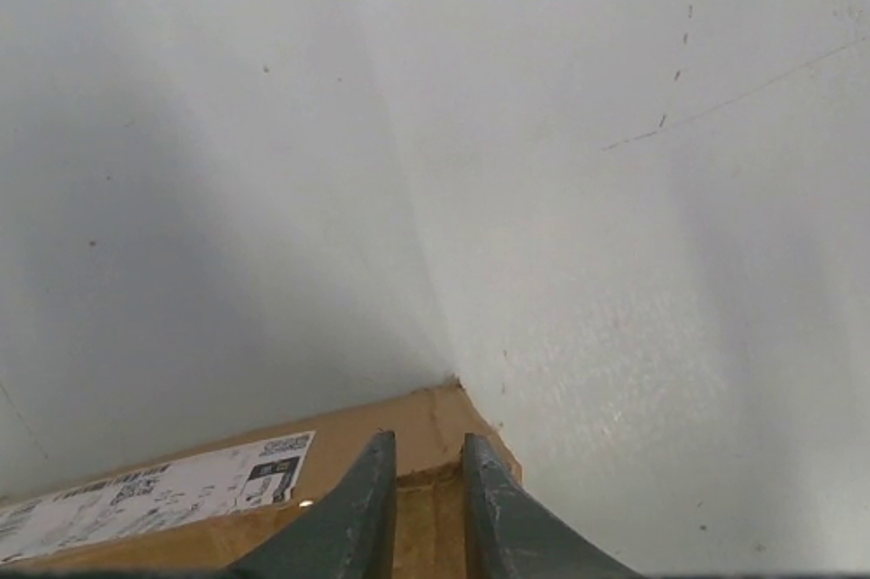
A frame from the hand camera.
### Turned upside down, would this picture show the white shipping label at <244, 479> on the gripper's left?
no

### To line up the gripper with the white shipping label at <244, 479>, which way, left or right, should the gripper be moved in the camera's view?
left

